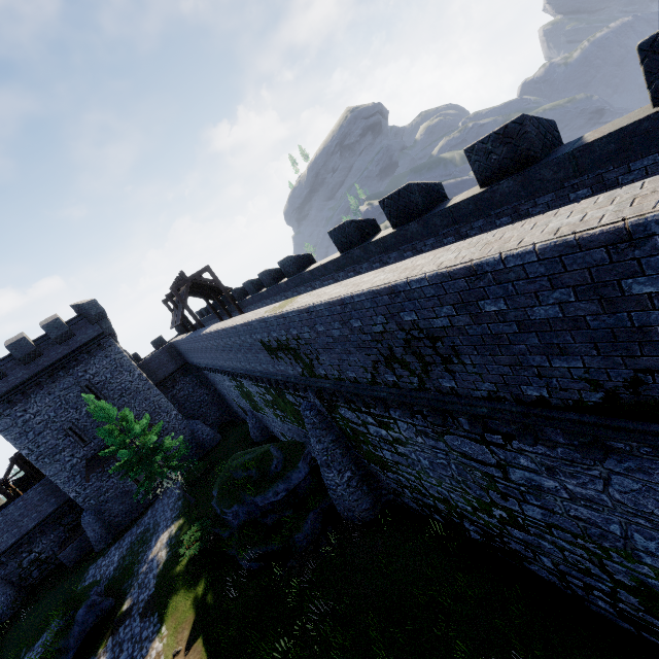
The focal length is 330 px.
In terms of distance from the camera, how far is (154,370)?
32469mm

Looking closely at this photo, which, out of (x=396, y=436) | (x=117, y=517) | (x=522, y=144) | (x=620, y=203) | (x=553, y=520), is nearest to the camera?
(x=620, y=203)

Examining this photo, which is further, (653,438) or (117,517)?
(117,517)

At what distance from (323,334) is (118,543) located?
2928 centimetres

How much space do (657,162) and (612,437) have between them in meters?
4.52

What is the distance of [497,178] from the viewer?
734cm

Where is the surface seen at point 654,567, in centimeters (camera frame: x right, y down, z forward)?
(589, 432, 597)

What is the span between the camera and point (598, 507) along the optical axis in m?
6.00

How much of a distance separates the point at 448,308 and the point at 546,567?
8.77 meters

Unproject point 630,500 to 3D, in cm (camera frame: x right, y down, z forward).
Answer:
(493, 280, 539)

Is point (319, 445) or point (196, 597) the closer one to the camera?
point (319, 445)

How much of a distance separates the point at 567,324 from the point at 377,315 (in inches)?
119

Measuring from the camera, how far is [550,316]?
12.6 feet

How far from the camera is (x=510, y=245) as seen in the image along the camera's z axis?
3.84 m

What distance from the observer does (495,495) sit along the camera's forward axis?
8.30 meters

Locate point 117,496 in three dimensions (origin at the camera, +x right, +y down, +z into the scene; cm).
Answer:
(-1812, 1433, 2822)

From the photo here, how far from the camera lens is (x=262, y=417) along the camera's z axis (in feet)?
85.2

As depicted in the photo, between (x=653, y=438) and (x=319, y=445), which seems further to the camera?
(x=319, y=445)

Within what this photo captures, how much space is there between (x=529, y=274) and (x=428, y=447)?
678 cm

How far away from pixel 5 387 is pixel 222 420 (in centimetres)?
1785

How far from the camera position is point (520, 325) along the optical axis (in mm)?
4191

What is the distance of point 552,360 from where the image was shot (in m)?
4.19

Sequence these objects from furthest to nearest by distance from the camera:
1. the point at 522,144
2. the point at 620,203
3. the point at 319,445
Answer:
the point at 319,445 → the point at 522,144 → the point at 620,203
